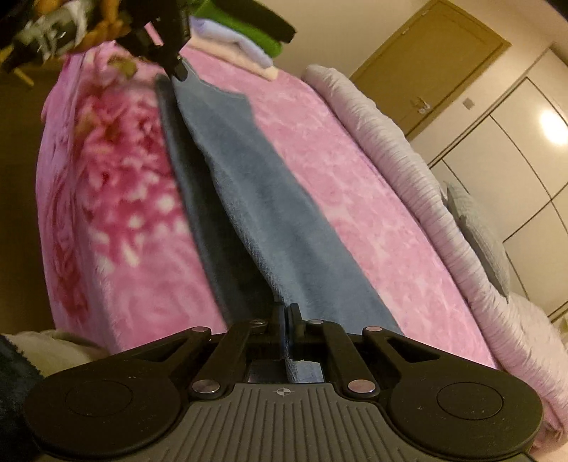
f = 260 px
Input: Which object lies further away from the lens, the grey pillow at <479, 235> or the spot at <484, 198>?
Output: spot at <484, 198>
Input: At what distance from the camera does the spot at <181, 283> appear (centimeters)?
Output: 14.2
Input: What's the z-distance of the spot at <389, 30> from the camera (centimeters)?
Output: 152.4
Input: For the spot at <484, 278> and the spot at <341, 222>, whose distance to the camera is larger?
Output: spot at <484, 278>
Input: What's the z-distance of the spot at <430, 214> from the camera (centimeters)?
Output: 73.3
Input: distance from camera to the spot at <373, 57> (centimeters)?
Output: 168.5
